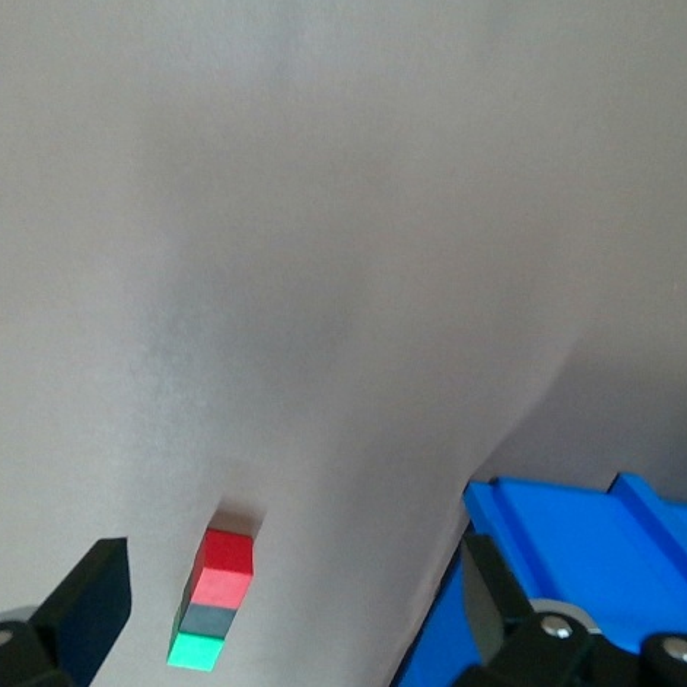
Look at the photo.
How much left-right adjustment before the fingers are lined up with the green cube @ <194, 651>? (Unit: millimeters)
Best guess: 88 mm to the left.
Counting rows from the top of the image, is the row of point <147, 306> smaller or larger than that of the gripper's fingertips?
The row number is smaller for point <147, 306>.
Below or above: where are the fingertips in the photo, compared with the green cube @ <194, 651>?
In the photo, the fingertips are above the green cube @ <194, 651>.
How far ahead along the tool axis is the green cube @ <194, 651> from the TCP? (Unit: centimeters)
22 cm ahead.
